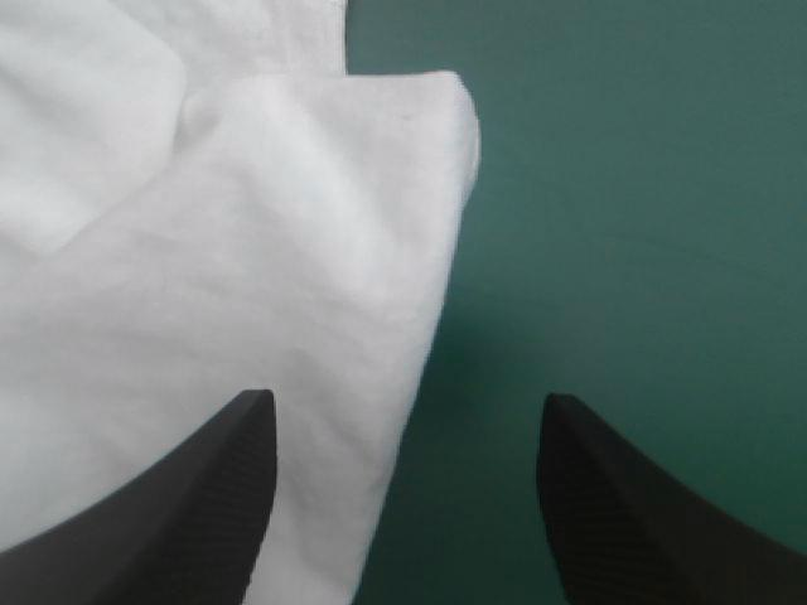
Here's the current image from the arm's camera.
### Compute the distance along the gripper's forward axis from the finger tips to the T-shirt at (226, 277).
1.6 inches along the approach axis.

### how far left-right is the T-shirt at (226, 277) relative to the hand
1.8 inches to the left, approximately.

